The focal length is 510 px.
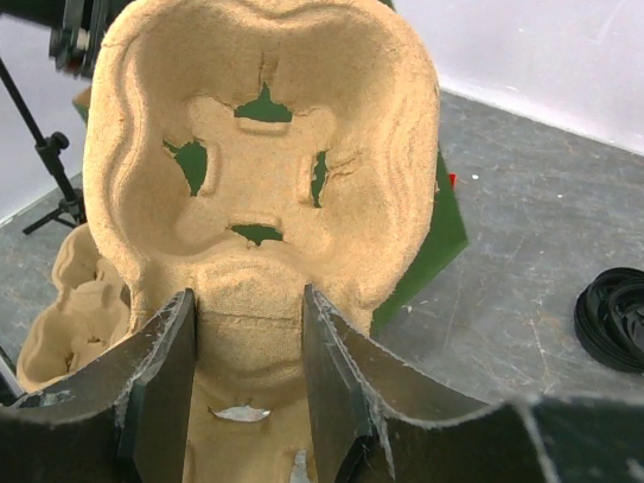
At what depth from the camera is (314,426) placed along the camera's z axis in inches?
4.47

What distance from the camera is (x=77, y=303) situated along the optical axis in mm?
490

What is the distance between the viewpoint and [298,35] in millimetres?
166

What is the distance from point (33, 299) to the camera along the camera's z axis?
0.586 m

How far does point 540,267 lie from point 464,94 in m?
0.341

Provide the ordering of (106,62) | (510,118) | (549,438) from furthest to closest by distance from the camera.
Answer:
(510,118) → (106,62) → (549,438)

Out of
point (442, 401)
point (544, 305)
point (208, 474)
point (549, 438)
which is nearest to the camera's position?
point (549, 438)

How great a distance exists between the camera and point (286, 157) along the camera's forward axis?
19.6cm

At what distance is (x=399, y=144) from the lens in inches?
6.40

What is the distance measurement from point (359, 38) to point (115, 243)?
0.334 feet

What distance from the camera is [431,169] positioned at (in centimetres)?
16.3

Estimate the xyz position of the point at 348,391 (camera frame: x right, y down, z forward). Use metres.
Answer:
(0.004, 0.023, 0.080)

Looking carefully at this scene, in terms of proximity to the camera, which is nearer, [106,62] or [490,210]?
[106,62]

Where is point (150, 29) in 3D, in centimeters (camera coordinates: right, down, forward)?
(-5.3, -6.5, 15.2)

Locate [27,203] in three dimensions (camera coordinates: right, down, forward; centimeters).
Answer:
(-45.8, -5.9, 74.6)

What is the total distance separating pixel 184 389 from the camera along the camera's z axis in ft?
0.364

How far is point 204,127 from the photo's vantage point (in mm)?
187

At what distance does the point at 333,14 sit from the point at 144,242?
0.093 m

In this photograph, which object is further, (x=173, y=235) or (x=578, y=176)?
(x=578, y=176)

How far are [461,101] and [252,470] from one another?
72.7 centimetres

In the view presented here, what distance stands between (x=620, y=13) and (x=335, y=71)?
611mm

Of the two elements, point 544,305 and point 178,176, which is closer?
point 178,176

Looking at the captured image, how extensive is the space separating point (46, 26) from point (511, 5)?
61.2cm
